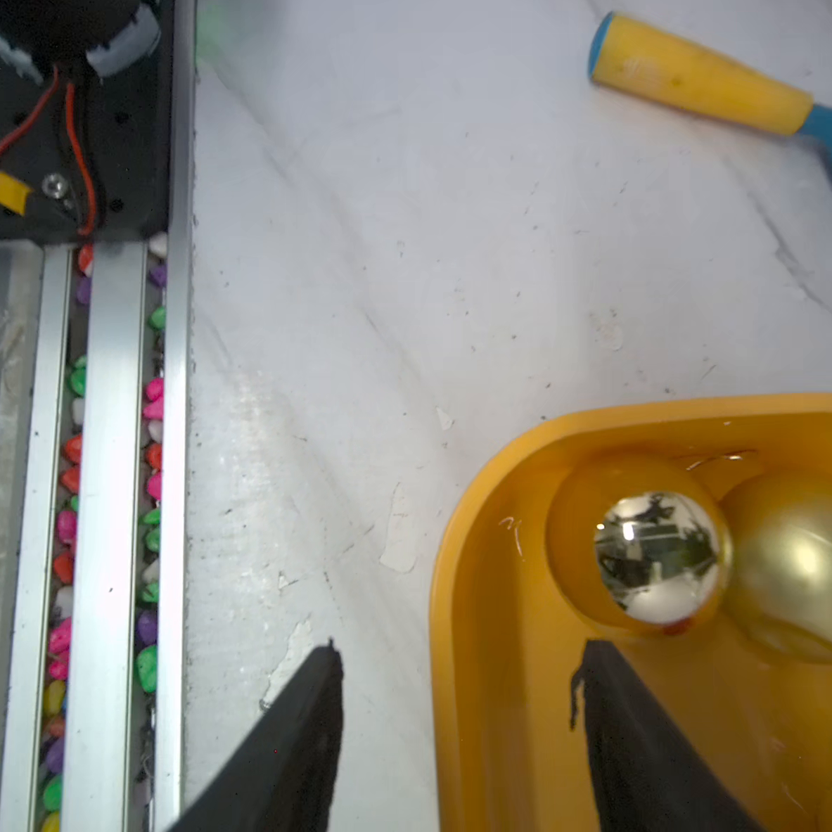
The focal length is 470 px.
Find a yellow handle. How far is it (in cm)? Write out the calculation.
Location: (641, 60)
Endpoints: (592, 43), (807, 114)
Apparent size = √((807 - 592)² + (114 - 43)²) = 226 px
Real size ≈ 10.5 cm
Distance from the camera = focal length × real size / apparent size = 470 × 10.5 / 226 = 21.8 cm
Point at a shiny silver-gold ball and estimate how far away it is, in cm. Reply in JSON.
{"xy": [819, 590], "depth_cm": 14.2}
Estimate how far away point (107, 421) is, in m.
0.186
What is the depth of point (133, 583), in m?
0.176
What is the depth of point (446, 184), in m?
0.217
